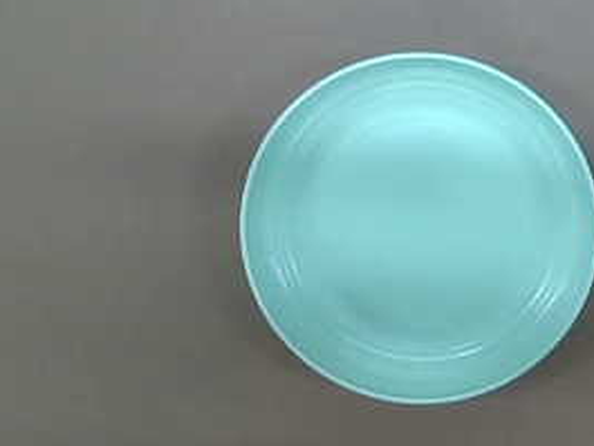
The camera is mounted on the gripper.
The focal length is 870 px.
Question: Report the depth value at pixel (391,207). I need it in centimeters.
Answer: about 50 cm

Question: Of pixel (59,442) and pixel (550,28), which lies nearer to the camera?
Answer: pixel (550,28)

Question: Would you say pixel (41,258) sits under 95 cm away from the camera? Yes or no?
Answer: yes

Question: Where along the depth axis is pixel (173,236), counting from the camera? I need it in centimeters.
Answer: about 53 cm

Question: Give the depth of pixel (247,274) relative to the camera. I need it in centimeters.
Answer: about 50 cm

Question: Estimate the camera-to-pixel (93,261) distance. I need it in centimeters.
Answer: about 54 cm

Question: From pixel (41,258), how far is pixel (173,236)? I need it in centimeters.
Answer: about 8 cm

